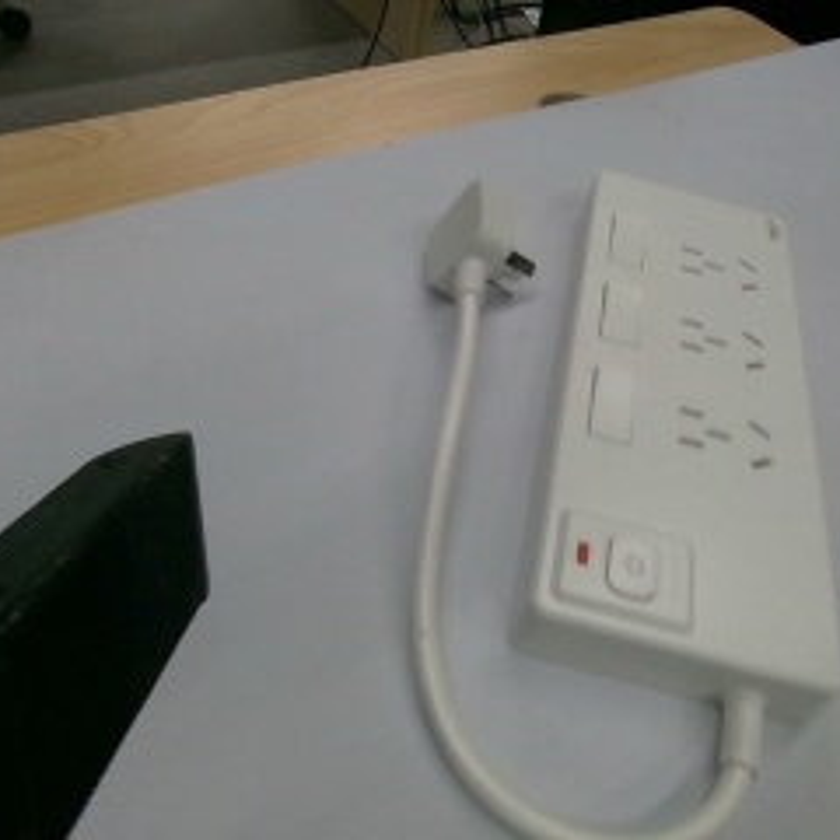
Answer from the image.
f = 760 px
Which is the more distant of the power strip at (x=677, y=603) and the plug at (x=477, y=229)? Farther: the plug
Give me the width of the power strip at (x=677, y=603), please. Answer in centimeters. I'd say 8.7 centimeters.
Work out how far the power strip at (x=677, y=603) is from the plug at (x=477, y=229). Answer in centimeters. It's about 14.6 centimeters.
